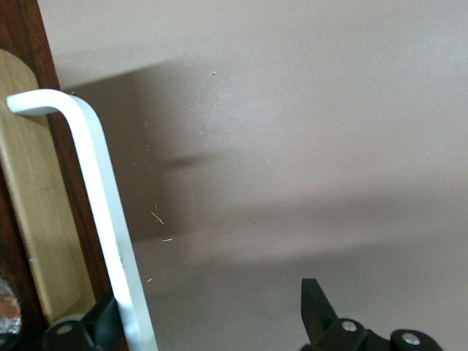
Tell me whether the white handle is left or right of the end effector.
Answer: left
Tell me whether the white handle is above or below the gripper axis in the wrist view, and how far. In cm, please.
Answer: 9.9 up
